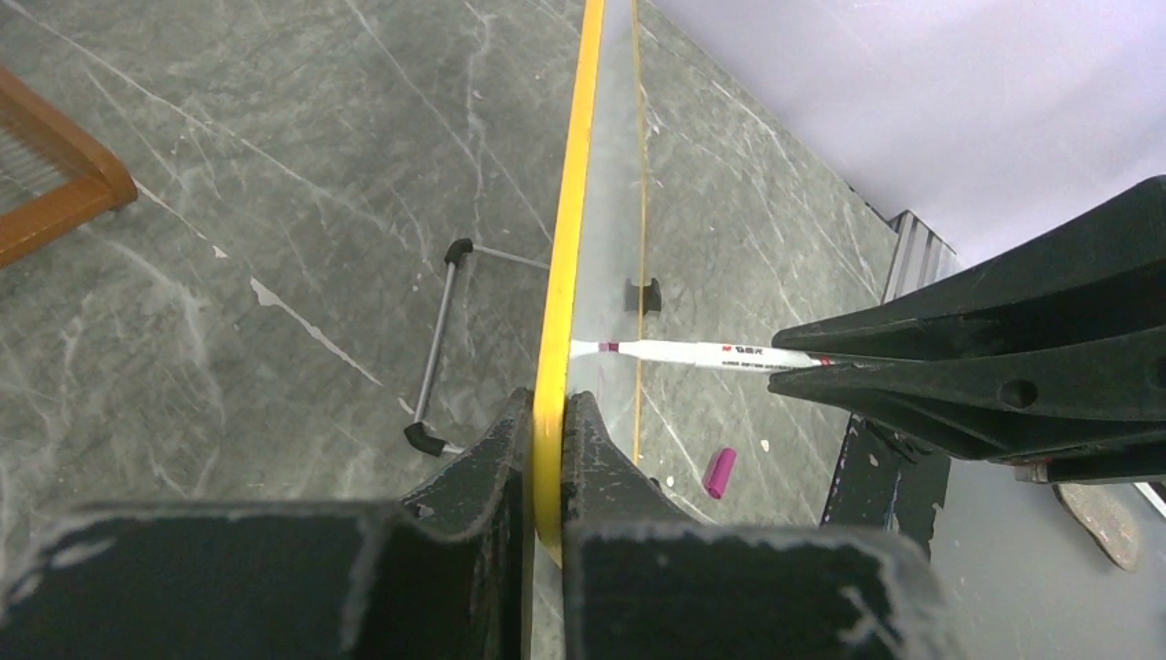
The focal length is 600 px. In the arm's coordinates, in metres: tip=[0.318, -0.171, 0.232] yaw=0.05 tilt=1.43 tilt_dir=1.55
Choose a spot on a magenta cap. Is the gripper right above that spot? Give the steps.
Magenta cap: pixel (722, 461)
Going straight down, the gripper lands at: (557, 403)
Gap right in the image ~ 0.239 m
Gap up in the image ~ 0.084 m (measured in the arm's xy plane; from this camera angle, the point appears below the landing spot)
Image right, in the arm's axes = (cos(yaw), sin(yaw)) = (cos(0.05), sin(0.05)) = (0.999, 0.050)
Image up, in the arm's axes = (-sin(yaw), cos(yaw)) = (-0.050, 0.999)
Move = gap right * image right + gap up * image up = 0.239 * (0.999, 0.050) + 0.084 * (-0.050, 0.999) = (0.235, 0.096) m
Goal = tip + move = (0.318, -0.171) + (0.235, 0.096) = (0.553, -0.075) m
Length of the move = sqrt(0.235**2 + 0.096**2) = 0.254 m
Lined up (within 0.02 m)? 0.254 >= 0.02, so no
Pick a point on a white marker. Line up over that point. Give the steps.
White marker: pixel (714, 356)
Going straight down, the gripper lands at: (557, 403)
Gap right in the image ~ 0.076 m
Gap up in the image ~ 0.044 m
Image right, in the arm's axes = (cos(yaw), sin(yaw)) = (cos(0.05), sin(0.05)) = (0.999, 0.050)
Image up, in the arm's axes = (-sin(yaw), cos(yaw)) = (-0.050, 0.999)
Move = gap right * image right + gap up * image up = 0.076 * (0.999, 0.050) + 0.044 * (-0.050, 0.999) = (0.074, 0.048) m
Goal = tip + move = (0.318, -0.171) + (0.074, 0.048) = (0.392, -0.123) m
Length of the move = sqrt(0.074**2 + 0.048**2) = 0.088 m
Lined up before moving (within 0.02 m)? 0.088 >= 0.02, so no
